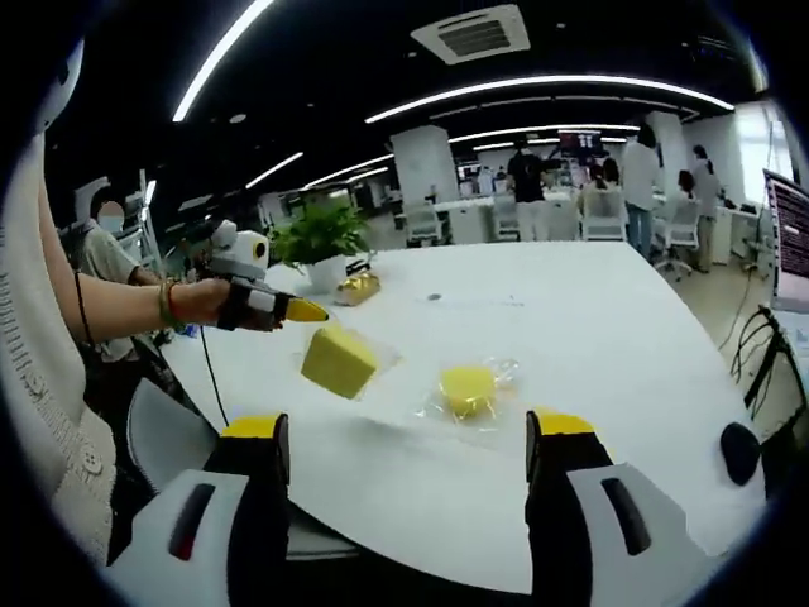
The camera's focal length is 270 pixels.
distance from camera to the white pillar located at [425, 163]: 5179 mm
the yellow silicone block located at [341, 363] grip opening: 81 mm
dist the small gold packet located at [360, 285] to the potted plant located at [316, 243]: 234 mm
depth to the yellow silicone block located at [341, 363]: 309 mm
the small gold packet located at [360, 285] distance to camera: 830 mm
